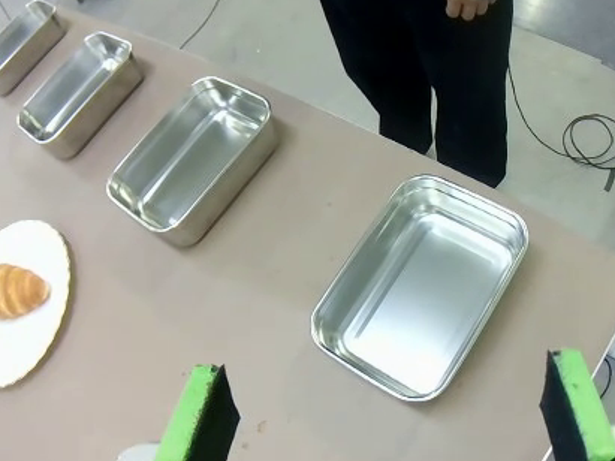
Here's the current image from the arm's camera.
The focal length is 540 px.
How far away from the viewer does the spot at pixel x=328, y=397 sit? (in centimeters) 46.2
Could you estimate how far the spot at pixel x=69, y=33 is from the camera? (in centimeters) 86.1
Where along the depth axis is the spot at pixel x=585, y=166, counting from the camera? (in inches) 57.4
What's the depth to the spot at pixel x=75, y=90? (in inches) 29.6
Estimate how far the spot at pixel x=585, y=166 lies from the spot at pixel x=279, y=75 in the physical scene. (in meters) 1.129
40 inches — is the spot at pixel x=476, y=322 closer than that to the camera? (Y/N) Y
